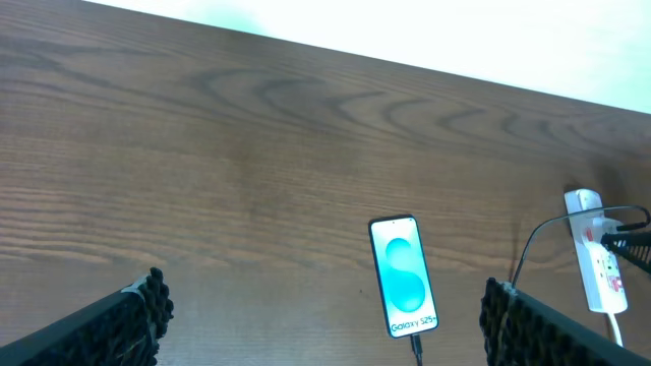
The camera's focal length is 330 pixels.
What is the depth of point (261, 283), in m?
0.417
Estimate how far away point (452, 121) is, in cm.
57.8
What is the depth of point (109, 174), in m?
0.404
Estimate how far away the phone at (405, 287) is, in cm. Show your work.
True size ≈ 16.0 cm
Opposite edges: (391, 216), (414, 332)
Size in pixels = sqrt((414 - 391)^2 + (332 - 216)^2) = 118 px
Distance = focal length * true size / size in pixels = 330 * 16.0 / 118 = 44.7 cm
